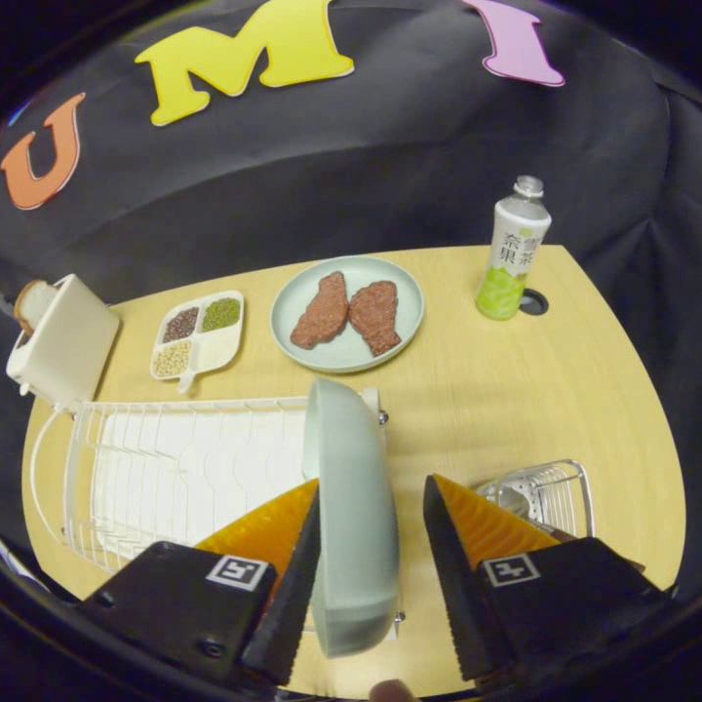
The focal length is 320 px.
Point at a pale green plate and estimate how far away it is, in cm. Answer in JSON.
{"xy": [339, 357], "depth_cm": 38.2}
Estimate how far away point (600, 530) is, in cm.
22.7
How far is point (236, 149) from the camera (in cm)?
36.8
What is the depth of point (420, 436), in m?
0.32
